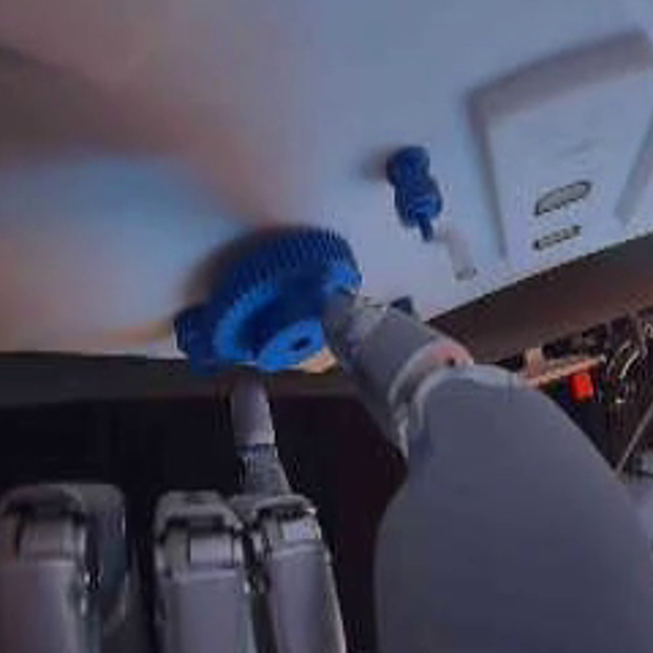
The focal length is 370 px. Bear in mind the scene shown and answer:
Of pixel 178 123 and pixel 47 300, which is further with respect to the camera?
pixel 47 300

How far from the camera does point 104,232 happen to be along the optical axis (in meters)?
0.094

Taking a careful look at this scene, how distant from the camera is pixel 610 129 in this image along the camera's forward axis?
9.1 centimetres

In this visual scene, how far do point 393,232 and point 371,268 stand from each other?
0.025 meters

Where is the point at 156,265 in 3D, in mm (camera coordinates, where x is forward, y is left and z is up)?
(117, 55, 18)

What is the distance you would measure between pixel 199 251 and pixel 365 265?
0.237ft

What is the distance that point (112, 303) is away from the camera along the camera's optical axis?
0.125m

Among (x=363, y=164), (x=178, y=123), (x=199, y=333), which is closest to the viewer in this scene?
(x=178, y=123)

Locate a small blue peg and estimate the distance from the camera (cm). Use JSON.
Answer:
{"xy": [417, 189], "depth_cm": 10.2}

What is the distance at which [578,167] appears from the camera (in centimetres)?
10.7

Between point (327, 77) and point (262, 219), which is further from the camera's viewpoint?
point (262, 219)

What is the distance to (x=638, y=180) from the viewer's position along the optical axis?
0.394 feet

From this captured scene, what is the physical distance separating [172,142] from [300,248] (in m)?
0.056

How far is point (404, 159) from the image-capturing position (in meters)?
0.103

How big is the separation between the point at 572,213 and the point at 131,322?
0.605 feet

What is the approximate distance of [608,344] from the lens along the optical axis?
1.206 metres

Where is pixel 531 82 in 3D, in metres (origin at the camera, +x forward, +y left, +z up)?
(0.081, -0.049, 0.053)

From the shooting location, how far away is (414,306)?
21.9cm
